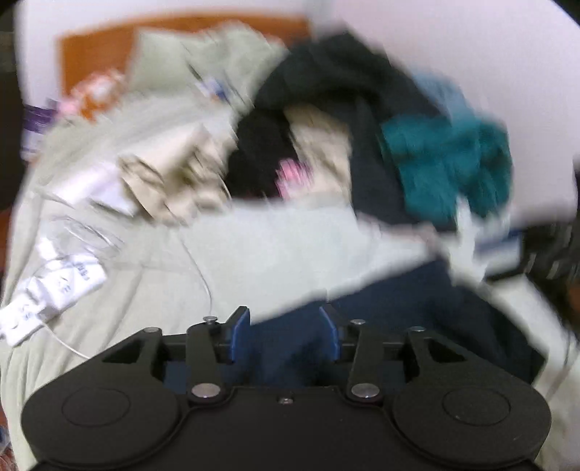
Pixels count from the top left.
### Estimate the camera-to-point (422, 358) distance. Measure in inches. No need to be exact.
about 3 in

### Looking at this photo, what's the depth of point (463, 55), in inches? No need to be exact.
about 28 in

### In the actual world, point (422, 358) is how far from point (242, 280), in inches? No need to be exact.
about 14 in

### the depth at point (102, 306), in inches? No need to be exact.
about 13 in

